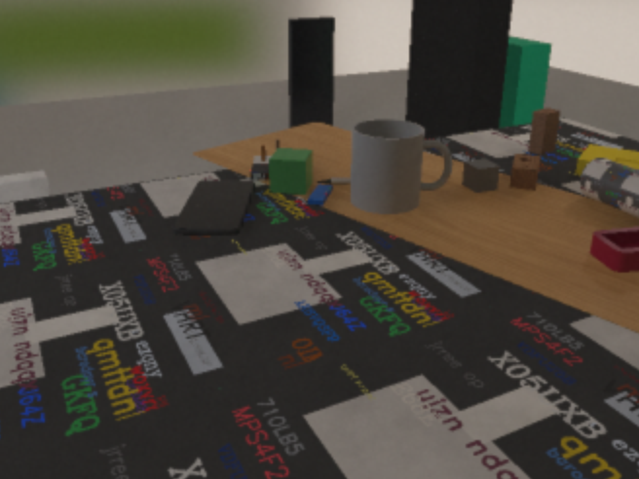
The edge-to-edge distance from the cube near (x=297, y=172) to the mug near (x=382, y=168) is 5.8 cm.
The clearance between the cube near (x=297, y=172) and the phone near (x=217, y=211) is 2.1 cm.
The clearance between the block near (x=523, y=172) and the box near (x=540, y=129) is 10.1 cm.
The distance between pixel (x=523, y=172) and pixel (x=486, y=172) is 5.4 cm.
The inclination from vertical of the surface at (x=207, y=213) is 90 degrees.
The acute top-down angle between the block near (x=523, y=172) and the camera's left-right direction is 70 degrees.
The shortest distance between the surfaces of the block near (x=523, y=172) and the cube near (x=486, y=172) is 2.1 cm.
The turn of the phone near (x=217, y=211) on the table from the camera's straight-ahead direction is 1 degree.
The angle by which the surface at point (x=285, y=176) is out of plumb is 0 degrees.
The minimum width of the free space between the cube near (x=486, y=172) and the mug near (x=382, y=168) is 6.0 cm.
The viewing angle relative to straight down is 64 degrees.
